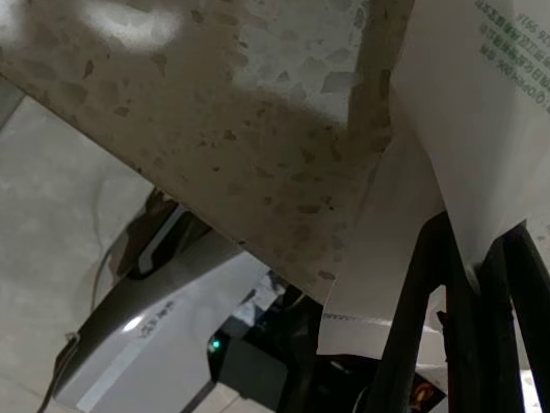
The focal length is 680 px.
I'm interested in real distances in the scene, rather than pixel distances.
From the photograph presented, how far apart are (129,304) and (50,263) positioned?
1.090 feet

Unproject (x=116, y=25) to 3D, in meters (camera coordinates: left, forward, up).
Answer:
(0.028, 0.137, 0.033)

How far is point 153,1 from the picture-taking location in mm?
134

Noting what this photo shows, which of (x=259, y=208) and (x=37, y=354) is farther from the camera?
(x=37, y=354)

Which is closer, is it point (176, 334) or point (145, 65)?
point (145, 65)

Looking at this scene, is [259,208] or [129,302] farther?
[129,302]

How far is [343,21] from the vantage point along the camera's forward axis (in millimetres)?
130

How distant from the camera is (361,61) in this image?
0.436ft

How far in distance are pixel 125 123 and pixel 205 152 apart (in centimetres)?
1.6

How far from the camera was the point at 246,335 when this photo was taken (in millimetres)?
1077

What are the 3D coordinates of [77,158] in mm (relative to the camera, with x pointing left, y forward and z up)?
(301, 1158, 72)

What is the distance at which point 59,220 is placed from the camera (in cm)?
121.2

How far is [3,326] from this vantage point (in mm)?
1320

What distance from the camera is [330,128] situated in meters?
0.140

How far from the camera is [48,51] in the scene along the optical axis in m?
0.141

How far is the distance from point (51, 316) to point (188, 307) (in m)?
0.447

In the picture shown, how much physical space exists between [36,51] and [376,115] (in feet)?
0.213

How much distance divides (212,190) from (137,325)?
2.770ft

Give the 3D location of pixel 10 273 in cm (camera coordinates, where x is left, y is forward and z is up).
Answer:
(44.1, 126.6, -11.8)

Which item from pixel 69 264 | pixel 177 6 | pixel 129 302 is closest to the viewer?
pixel 177 6

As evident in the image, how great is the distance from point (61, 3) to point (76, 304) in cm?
120.9

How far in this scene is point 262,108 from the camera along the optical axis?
140 millimetres

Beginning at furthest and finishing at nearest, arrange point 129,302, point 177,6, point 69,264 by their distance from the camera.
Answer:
1. point 69,264
2. point 129,302
3. point 177,6
